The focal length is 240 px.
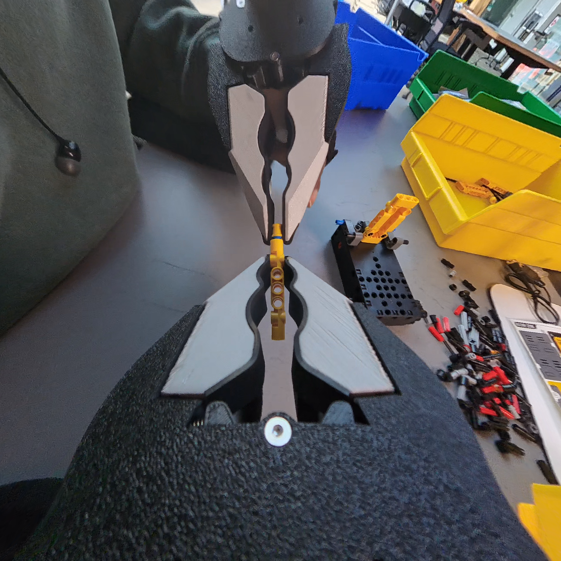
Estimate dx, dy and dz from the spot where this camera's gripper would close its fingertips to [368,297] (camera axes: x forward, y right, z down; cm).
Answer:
(5.7, 7.9, 2.9)

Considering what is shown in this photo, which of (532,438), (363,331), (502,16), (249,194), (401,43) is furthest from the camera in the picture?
(502,16)

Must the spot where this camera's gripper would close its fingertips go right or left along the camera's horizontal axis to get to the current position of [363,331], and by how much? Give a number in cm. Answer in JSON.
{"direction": "right", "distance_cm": 2.9}

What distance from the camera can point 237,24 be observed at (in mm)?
149

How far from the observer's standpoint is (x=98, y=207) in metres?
0.186

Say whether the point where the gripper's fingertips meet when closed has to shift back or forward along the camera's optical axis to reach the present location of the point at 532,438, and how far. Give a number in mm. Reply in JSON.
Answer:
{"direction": "forward", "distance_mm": 47}

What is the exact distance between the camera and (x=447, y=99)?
1.109 feet

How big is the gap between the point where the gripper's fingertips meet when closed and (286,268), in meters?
0.027

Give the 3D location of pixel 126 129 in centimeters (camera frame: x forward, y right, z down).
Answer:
(20.8, -13.6, -13.4)

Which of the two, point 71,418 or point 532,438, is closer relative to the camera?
point 71,418

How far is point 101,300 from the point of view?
0.170 metres

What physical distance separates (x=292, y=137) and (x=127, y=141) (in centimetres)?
15.7

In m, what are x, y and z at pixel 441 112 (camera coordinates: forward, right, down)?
(0.351, 0.240, -0.250)

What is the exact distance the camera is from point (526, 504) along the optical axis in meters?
0.168

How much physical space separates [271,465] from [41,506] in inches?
5.29

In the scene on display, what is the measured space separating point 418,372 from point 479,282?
318 millimetres

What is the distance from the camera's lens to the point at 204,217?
0.770ft

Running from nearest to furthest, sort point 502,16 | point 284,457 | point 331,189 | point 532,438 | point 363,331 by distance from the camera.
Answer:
1. point 284,457
2. point 363,331
3. point 532,438
4. point 331,189
5. point 502,16

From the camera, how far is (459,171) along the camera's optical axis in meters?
0.423

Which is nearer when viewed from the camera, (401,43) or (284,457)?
(284,457)

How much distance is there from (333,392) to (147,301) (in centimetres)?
16.3

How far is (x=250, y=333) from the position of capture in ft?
0.267

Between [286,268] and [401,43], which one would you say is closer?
[286,268]

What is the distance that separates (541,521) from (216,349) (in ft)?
0.755

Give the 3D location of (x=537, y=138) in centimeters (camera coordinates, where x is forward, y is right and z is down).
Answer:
(38.2, 41.7, -23.1)

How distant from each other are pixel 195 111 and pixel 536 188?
592mm

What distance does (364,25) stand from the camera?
516 millimetres
